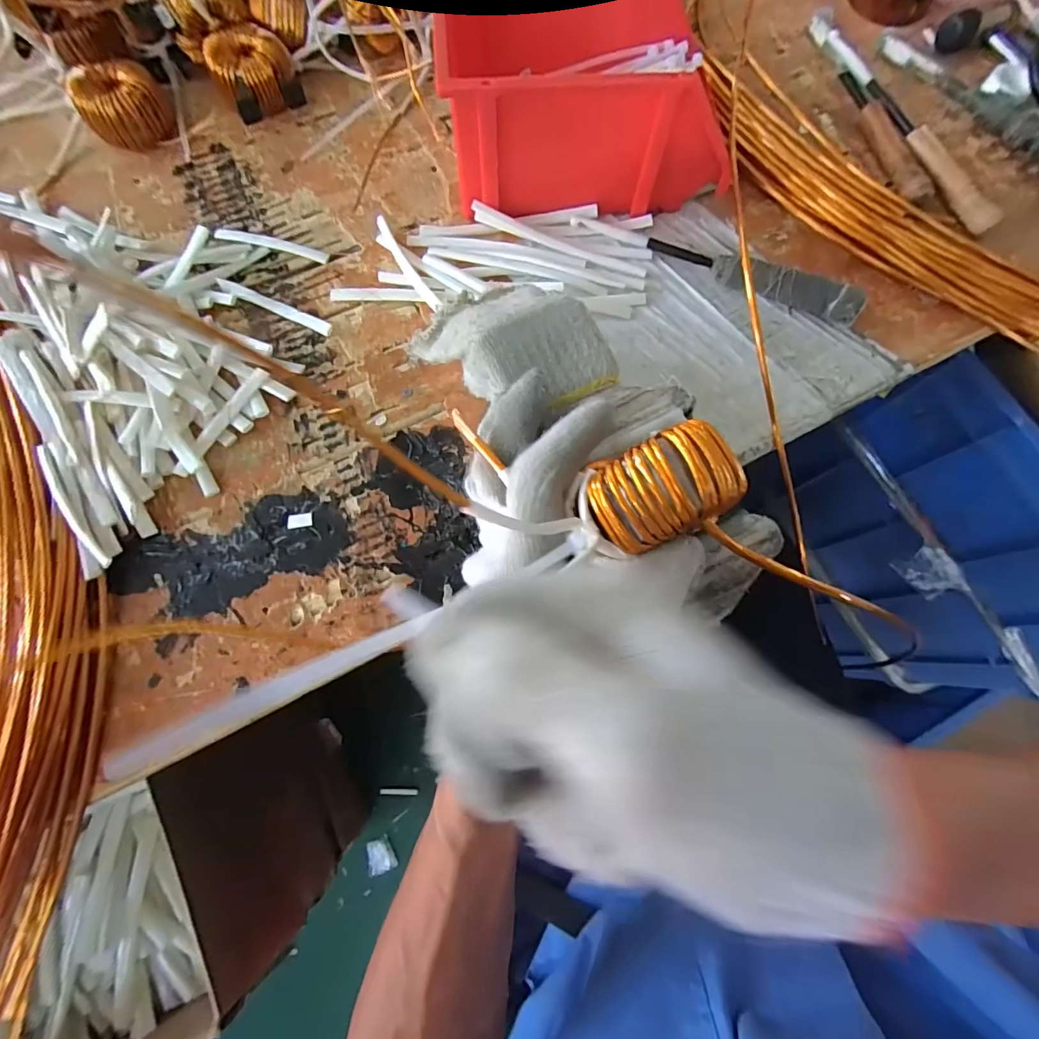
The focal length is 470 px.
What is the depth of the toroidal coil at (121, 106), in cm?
44.0
